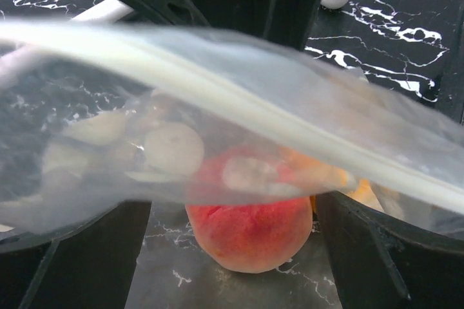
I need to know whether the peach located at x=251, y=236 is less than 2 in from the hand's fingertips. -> Yes.
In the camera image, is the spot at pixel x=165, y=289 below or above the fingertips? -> Below.
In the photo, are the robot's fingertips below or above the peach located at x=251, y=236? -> Above.
